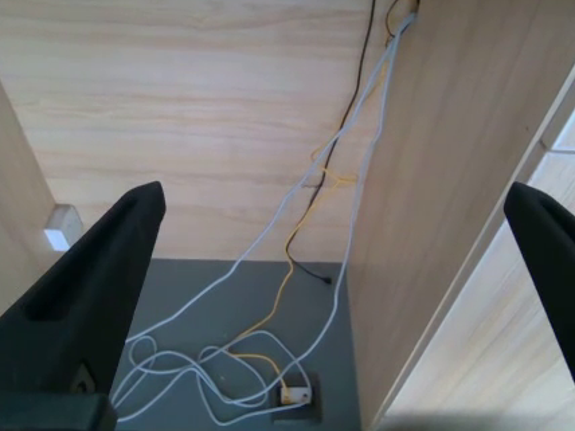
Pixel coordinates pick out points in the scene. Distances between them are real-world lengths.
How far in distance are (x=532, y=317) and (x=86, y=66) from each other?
824mm

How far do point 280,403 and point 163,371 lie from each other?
27.3cm

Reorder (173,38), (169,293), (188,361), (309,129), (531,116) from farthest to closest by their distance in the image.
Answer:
(169,293)
(188,361)
(309,129)
(173,38)
(531,116)

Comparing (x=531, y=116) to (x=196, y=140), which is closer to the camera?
(x=531, y=116)

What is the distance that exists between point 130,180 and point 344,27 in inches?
22.90

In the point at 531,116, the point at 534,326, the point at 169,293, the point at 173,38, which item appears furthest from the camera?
the point at 169,293

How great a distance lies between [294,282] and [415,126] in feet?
1.991

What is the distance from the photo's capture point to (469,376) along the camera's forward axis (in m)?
0.664

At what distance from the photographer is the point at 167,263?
1214mm

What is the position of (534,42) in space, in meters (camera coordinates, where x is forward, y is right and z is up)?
(0.395, 0.217, 0.152)

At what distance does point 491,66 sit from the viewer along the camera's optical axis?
46.8 cm

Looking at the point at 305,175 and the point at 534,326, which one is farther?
the point at 305,175

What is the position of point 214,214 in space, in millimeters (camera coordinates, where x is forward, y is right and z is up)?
(1113, -175, 0)

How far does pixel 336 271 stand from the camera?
120.5 centimetres

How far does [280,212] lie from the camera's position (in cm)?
109.9

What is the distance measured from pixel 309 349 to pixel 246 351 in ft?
0.483

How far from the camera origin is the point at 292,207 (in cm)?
108.6

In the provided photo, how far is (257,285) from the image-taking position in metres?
1.175

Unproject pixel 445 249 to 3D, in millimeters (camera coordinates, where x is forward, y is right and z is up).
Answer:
(568, 199, -43)

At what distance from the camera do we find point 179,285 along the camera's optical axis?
117.5cm

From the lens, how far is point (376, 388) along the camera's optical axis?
86.2 centimetres

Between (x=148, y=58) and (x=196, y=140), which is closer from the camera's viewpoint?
(x=148, y=58)

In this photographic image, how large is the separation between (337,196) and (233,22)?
1.455ft
